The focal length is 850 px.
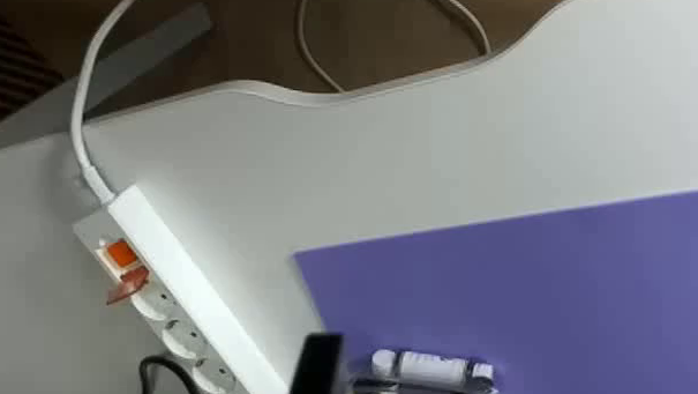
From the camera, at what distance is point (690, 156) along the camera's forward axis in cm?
53.9

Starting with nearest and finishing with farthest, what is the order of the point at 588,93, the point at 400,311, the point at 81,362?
the point at 588,93 → the point at 400,311 → the point at 81,362

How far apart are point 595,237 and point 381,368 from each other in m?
0.206

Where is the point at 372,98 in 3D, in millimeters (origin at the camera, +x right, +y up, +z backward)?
(17, 67, -591)

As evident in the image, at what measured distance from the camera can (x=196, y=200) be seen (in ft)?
2.221

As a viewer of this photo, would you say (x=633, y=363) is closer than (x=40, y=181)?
Yes

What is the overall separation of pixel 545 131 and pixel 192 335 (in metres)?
0.341

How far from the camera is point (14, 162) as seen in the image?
71.2 centimetres

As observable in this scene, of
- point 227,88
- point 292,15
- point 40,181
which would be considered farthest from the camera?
point 292,15

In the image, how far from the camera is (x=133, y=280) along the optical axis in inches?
27.45

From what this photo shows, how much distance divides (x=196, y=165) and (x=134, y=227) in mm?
71

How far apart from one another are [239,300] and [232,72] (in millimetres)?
976

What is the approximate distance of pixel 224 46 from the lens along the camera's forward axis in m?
1.614

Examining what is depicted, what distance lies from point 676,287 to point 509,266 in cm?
12.0

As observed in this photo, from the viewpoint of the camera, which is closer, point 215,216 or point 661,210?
point 661,210

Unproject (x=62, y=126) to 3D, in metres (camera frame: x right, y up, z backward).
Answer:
(-0.239, 0.057, -0.742)

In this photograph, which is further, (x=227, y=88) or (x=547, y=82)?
(x=227, y=88)

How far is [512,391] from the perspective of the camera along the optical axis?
0.675 meters

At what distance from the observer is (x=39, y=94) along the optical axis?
169.8cm

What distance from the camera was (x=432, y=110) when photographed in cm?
58.0

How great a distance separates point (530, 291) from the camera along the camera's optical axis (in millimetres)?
623

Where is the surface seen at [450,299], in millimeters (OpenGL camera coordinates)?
(79, -80, -648)

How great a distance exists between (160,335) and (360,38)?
0.916 m
